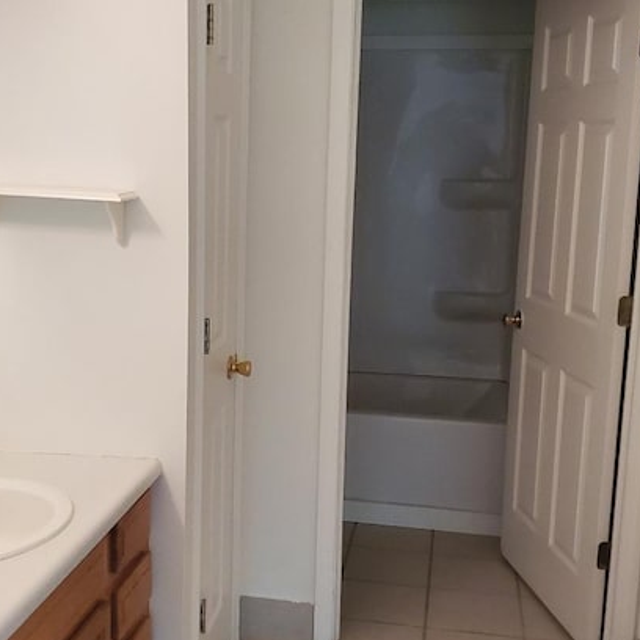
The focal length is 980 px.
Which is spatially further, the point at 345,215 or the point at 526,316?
the point at 526,316

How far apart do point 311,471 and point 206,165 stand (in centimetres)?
106

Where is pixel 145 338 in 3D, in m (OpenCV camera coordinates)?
(-0.40, 0.04, 2.24)

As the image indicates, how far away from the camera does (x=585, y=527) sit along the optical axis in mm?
2990

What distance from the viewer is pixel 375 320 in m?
4.78

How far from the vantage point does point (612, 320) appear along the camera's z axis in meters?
2.82

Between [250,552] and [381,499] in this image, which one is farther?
[381,499]

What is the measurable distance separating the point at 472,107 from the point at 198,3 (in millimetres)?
2537

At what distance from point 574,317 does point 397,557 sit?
1.20 meters

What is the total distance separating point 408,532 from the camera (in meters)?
3.91

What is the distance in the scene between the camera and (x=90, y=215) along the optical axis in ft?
7.27

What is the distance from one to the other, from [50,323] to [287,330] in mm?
802

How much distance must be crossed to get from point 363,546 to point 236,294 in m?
1.44

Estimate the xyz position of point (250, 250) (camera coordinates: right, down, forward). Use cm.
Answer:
(-20, -20, 284)

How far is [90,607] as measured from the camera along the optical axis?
1.93 m

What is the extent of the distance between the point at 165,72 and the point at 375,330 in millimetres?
2791

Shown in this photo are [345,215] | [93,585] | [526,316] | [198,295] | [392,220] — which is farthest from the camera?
[392,220]

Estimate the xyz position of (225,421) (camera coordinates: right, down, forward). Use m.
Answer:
(-0.26, 0.28, 2.70)

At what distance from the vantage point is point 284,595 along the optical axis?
9.86 ft

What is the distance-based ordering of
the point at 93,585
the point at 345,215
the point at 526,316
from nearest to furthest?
the point at 93,585 → the point at 345,215 → the point at 526,316

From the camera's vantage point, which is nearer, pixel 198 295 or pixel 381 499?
pixel 198 295

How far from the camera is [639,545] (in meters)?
2.83

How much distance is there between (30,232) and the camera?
2240 mm
